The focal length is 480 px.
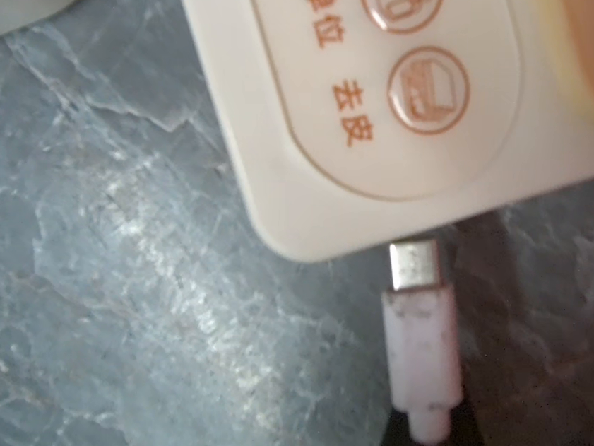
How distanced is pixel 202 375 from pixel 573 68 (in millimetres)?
90

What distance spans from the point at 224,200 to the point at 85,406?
0.161 feet

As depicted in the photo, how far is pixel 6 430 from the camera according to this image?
0.397 ft

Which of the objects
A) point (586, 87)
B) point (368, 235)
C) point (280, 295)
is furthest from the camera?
point (280, 295)

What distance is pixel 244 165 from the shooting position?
0.08 meters

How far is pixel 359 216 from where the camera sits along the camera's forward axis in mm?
75

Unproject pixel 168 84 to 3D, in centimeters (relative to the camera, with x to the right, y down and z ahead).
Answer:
(-2.3, -2.5, 9.7)

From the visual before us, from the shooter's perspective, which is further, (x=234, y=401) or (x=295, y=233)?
(x=234, y=401)

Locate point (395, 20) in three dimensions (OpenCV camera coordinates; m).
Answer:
(0.015, -0.028, 0.067)

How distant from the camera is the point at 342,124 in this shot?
0.07 m

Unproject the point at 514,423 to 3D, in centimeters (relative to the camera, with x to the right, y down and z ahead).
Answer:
(4.5, 3.9, 9.7)

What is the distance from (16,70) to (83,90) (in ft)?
0.04

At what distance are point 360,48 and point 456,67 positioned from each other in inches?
0.59

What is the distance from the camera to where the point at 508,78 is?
65 mm

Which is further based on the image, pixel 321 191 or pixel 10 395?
pixel 10 395

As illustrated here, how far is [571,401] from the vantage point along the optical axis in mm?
93

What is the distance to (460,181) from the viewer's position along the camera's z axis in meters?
0.07

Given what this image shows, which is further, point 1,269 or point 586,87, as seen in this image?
point 1,269

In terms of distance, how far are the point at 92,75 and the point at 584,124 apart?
90 millimetres

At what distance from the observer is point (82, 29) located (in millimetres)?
98

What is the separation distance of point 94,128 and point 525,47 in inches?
3.21

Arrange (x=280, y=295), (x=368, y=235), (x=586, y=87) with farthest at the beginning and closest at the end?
1. (x=280, y=295)
2. (x=368, y=235)
3. (x=586, y=87)

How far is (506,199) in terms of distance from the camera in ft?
0.23
